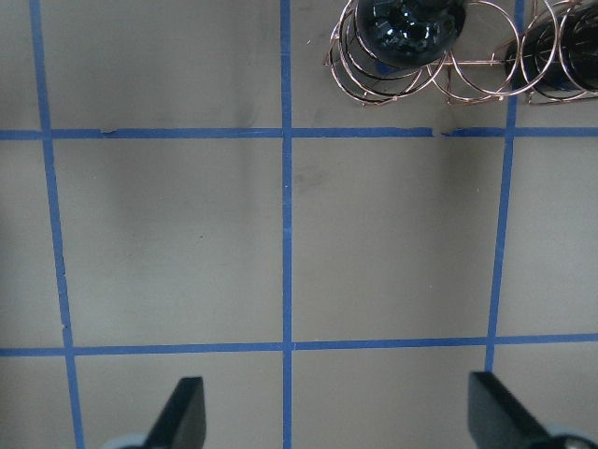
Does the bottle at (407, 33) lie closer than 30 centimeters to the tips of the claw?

Yes

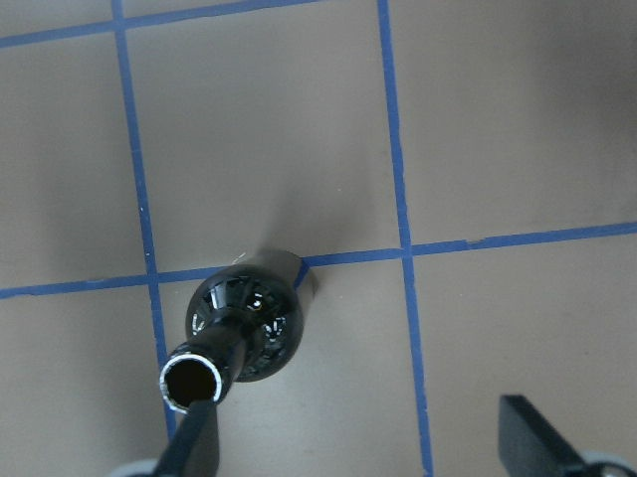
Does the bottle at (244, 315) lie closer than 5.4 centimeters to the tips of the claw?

No

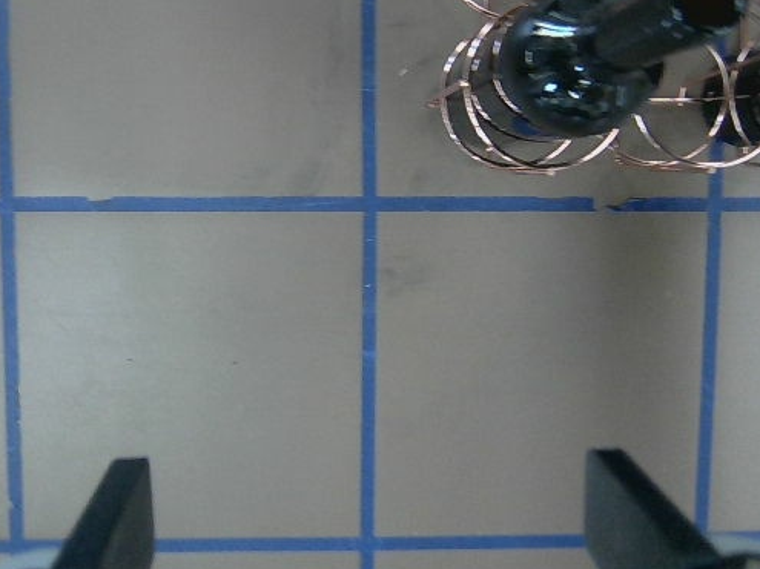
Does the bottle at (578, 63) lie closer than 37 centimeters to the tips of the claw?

Yes

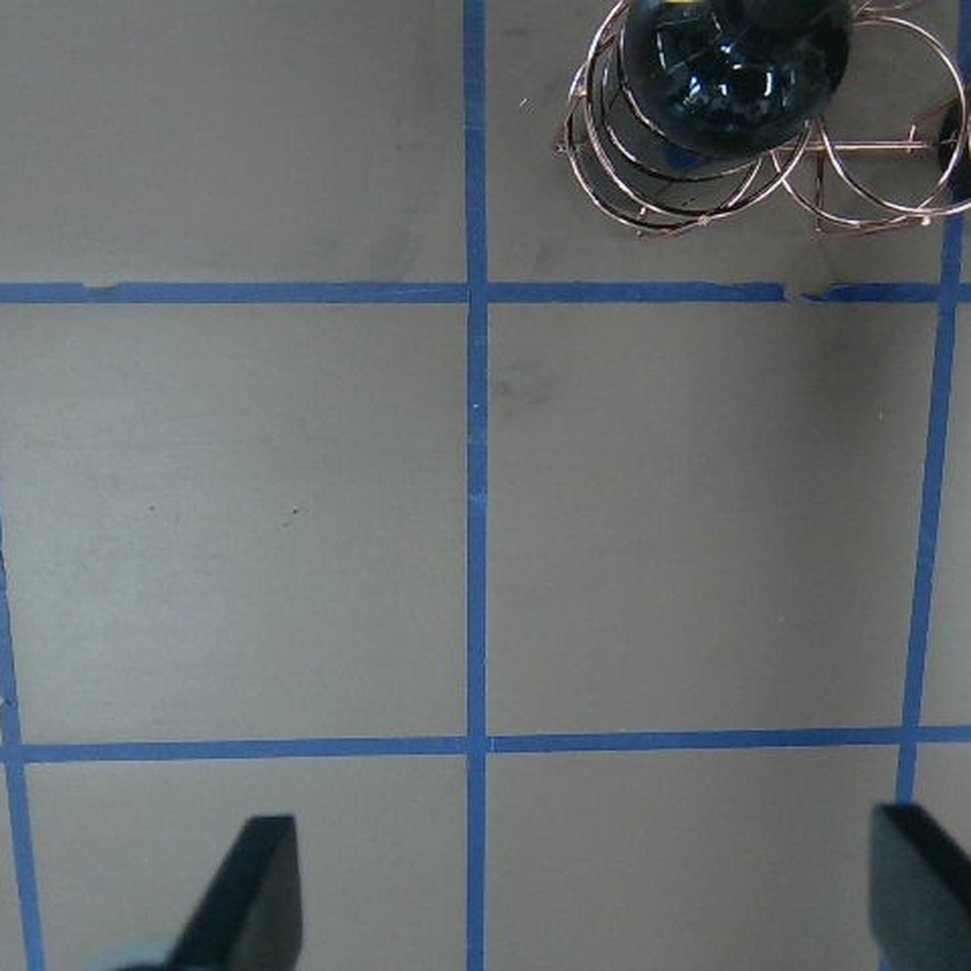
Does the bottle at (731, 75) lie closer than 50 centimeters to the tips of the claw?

Yes

